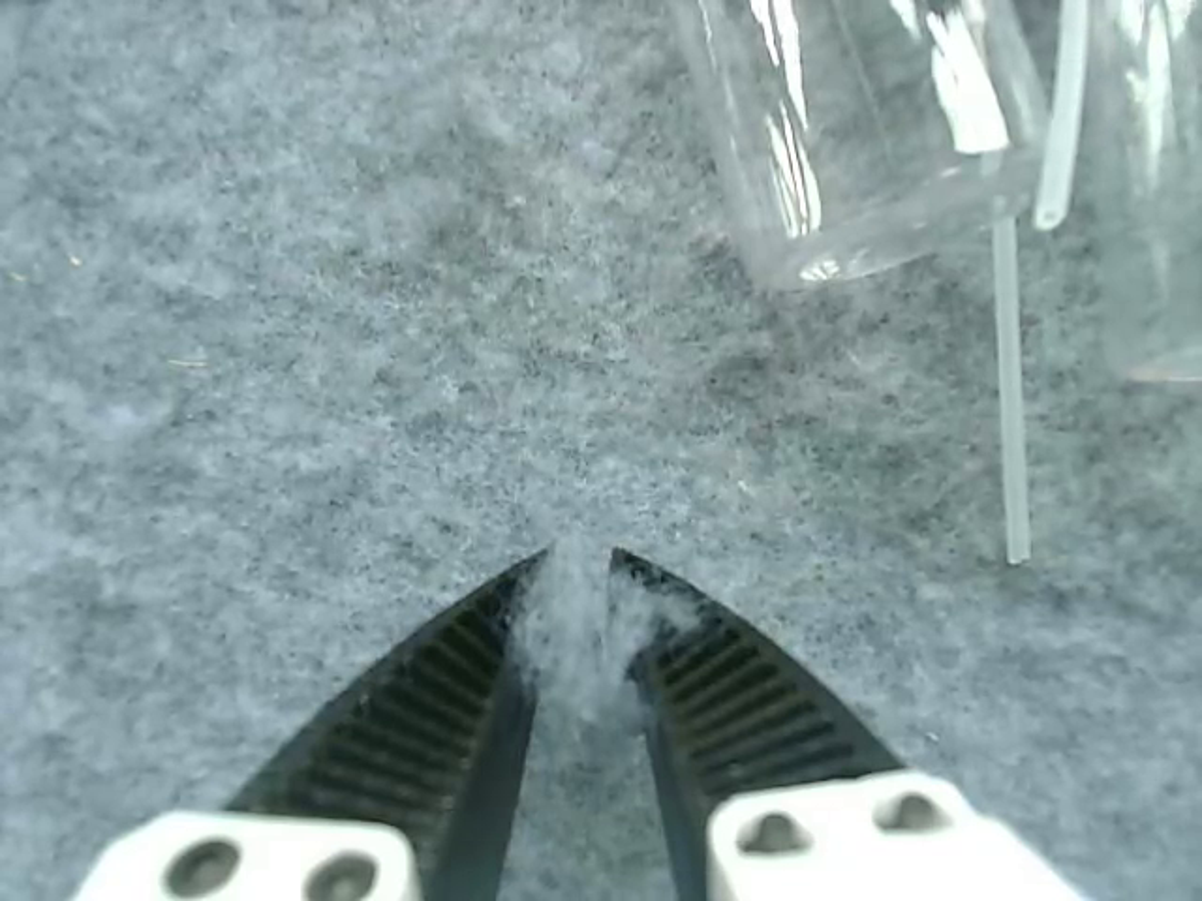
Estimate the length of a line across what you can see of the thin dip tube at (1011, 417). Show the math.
True size: about 5.5 cm
Endpoints: (1003, 218), (1018, 563)
Size in pixels = sqrt((1018 - 1003)^2 + (563 - 218)^2) = 345 px
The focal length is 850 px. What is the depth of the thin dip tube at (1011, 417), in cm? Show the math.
Distance = focal length * true size / size in pixels = 850 * 5.5 / 345 = 13.6 cm
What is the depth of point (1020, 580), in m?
0.133
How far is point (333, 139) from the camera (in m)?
0.143
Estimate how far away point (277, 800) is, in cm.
8.3
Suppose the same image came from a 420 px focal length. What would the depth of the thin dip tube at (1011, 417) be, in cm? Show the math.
Distance = focal length * true size / size in pixels = 420 * 5.5 / 345 = 6.7 cm
